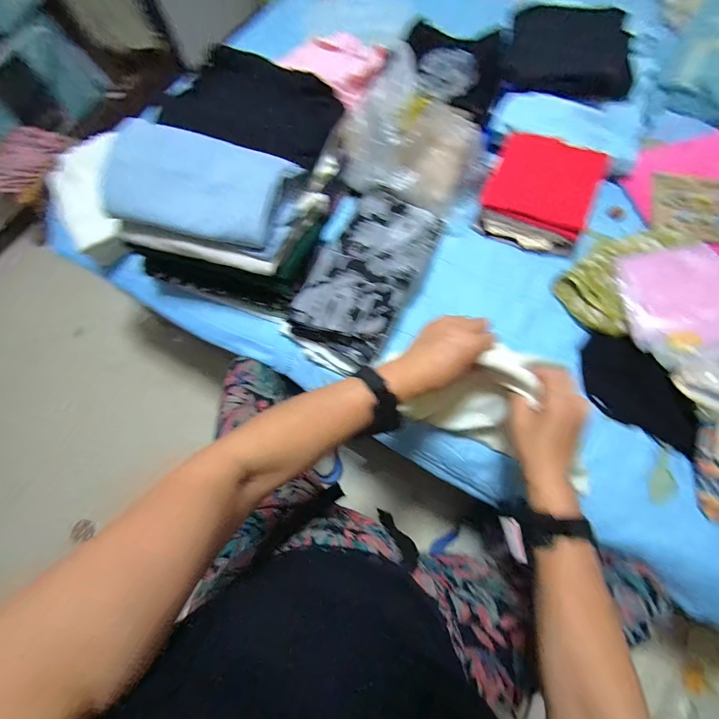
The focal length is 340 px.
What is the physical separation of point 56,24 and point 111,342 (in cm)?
129.1

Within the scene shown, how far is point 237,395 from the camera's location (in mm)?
600

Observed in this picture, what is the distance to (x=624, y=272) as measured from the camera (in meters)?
0.60

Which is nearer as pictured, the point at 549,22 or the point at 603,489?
the point at 603,489

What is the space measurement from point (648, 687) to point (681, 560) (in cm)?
68.1

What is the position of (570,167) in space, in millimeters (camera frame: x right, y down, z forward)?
(401, -367, 648)

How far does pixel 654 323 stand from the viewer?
1.814 feet

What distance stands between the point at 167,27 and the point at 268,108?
175.0cm

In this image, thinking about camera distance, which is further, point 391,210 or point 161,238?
point 391,210

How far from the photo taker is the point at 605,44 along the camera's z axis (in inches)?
28.60

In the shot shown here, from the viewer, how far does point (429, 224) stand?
2.070ft

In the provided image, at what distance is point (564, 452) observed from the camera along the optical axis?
390 millimetres

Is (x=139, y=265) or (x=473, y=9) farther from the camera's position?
(x=473, y=9)

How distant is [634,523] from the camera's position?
20.30 inches

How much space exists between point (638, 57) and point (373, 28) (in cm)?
66.5

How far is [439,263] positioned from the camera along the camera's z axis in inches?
25.59

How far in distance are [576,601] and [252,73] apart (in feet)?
2.96

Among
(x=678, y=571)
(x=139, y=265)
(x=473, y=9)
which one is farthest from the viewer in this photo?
(x=473, y=9)

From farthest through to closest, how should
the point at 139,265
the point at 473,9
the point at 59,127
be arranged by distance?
the point at 59,127
the point at 473,9
the point at 139,265

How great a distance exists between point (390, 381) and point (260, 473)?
165 millimetres

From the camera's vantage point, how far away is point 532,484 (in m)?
0.38

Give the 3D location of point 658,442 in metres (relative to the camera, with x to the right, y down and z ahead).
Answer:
(0.466, 0.129, 0.529)

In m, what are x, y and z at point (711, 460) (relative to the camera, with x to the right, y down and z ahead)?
(0.507, 0.146, 0.489)
